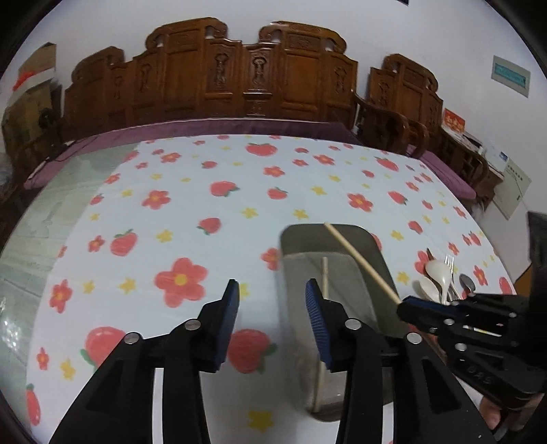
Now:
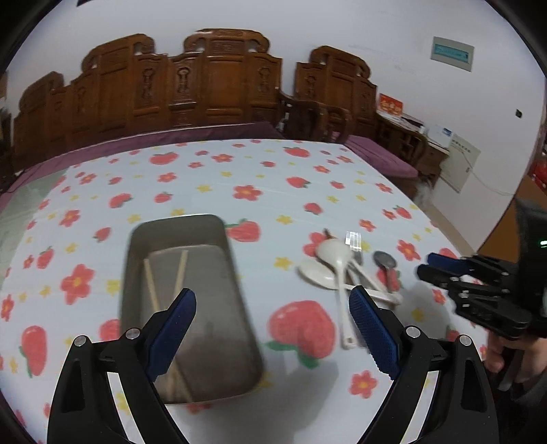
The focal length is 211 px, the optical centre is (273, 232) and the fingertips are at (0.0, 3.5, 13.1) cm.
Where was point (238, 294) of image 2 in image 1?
[385, 308]
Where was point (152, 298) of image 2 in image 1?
[295, 306]
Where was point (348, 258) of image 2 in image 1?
[449, 278]
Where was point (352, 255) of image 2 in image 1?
[451, 276]
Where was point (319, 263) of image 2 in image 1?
[429, 281]
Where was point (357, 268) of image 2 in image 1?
[453, 288]
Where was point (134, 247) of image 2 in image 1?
[282, 249]
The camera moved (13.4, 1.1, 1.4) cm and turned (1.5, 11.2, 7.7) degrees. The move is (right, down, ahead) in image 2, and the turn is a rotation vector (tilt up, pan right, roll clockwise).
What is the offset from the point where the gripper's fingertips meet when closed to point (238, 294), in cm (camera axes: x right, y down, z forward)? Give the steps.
Match in image 1: (385, 308)
Lens distortion: too large to triangulate
Estimated depth ~ 23.9 cm
Right of the camera ~ -4.1 cm
Down from the camera ~ 7.4 cm
From the fingertips = (right, down, depth) - fingertips = (-4.1, 7.4, 23.9) - (0.0, 3.5, 13.1) = (-4.1, 3.9, 10.8) cm
Between the fingers? no
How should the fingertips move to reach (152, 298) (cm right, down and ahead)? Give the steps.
Match in image 1: (295, 306)
Lens distortion: too large to triangulate
Estimated depth ~ 21.3 cm
Right of the camera ~ -14.4 cm
Down from the camera ~ 7.9 cm
From the fingertips = (right, down, depth) - fingertips = (-14.4, 7.9, 21.3) - (0.0, 3.5, 13.1) = (-14.4, 4.4, 8.2) cm
Between the fingers? no
